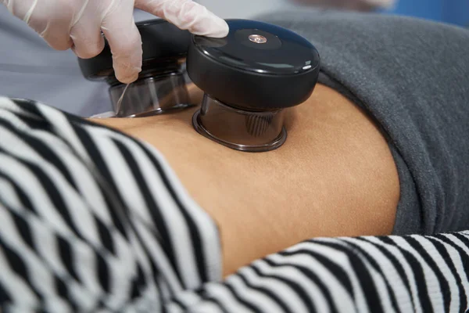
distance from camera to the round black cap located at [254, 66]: 36 cm
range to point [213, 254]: 31 cm
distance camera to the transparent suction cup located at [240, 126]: 39 cm
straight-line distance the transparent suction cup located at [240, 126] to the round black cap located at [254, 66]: 4 cm
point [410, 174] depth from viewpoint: 42 cm
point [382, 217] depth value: 41 cm
